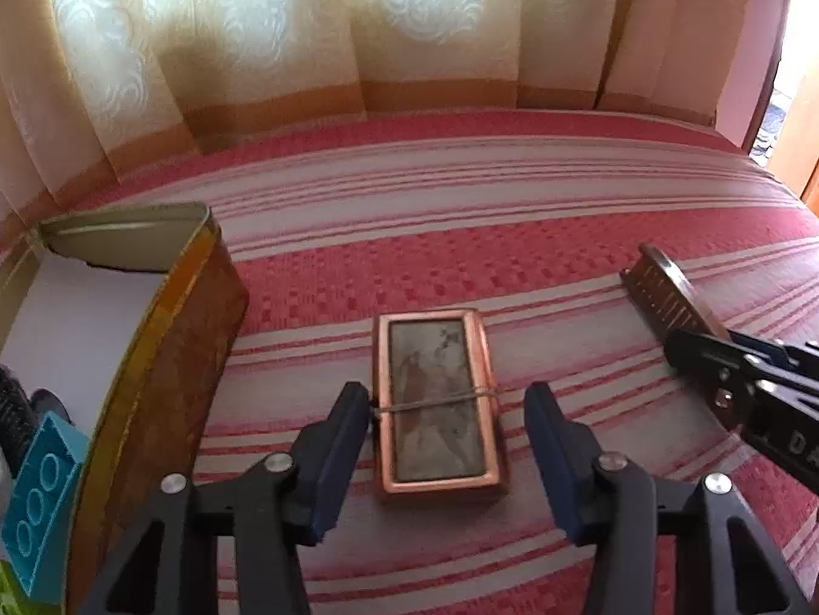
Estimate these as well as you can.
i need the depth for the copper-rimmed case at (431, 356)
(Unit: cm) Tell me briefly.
13.0 cm or so.

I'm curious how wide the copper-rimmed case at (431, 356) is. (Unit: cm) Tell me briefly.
4.0 cm, roughly.

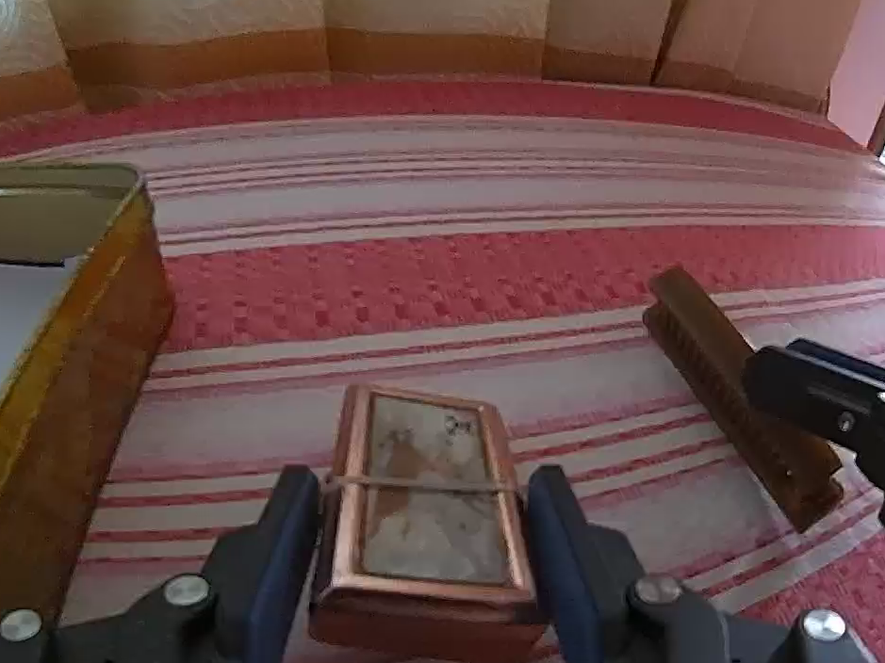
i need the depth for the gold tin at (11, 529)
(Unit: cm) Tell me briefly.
9.4 cm or so.

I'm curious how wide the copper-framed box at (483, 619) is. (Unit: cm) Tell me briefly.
3.9 cm, roughly.

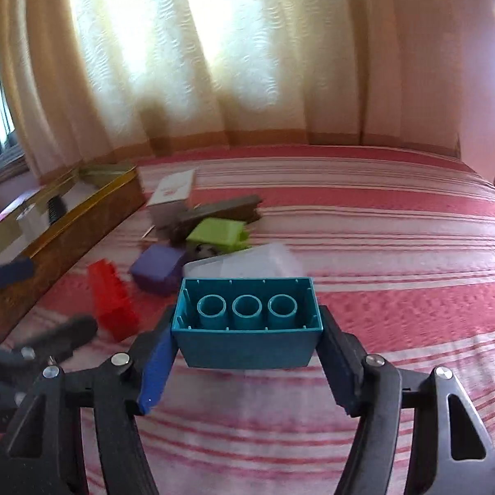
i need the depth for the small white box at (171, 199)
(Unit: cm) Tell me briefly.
22.4 cm or so.

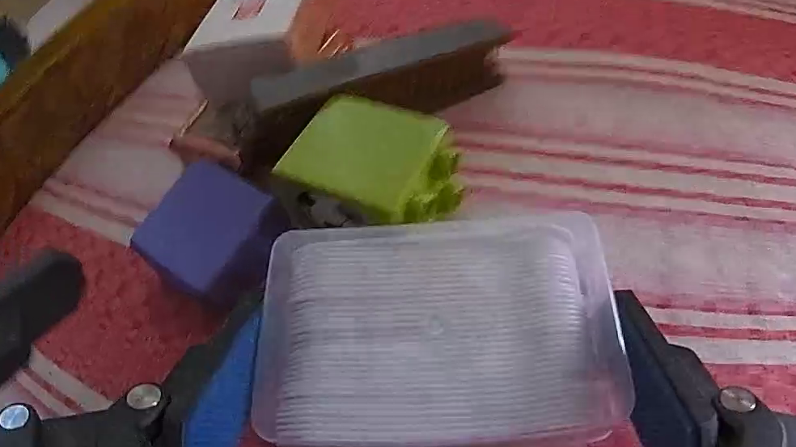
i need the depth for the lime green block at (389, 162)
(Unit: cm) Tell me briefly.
12.7 cm or so.

